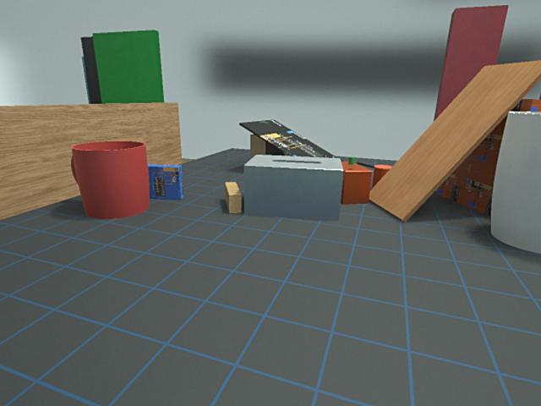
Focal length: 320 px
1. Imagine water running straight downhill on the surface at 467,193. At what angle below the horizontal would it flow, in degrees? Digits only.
90
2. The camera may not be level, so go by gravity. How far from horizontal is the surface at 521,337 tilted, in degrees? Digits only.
0
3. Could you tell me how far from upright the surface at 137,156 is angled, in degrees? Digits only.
0
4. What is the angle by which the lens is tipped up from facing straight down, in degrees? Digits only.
72
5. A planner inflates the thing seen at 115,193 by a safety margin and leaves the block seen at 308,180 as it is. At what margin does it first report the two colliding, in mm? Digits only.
131
